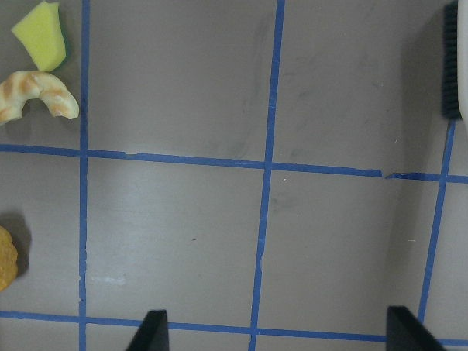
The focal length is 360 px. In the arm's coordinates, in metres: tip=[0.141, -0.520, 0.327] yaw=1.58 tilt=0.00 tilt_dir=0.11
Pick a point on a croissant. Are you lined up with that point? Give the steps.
Croissant: at (24, 85)
Where the gripper would land: (258, 205)
Error right in the image: about -0.288 m
Error up in the image: about 0.159 m
Image right, in the arm's axes = (cos(yaw), sin(yaw)) = (cos(1.58), sin(1.58)) = (-0.009, 1.000)
Image up, in the arm's axes = (-sin(yaw), cos(yaw)) = (-1.000, -0.009)
Move = error right * image right + error up * image up = -0.288 * (-0.009, 1.000) + 0.159 * (-1.000, -0.009) = (-0.156, -0.289) m
Goal = tip + move = (0.141, -0.520) + (-0.156, -0.289) = (-0.015, -0.809) m
Distance to move = sqrt((-0.156)^2 + (-0.289)^2) = 0.328 m
Lined up (within 0.02 m)? 0.328 >= 0.02, so no
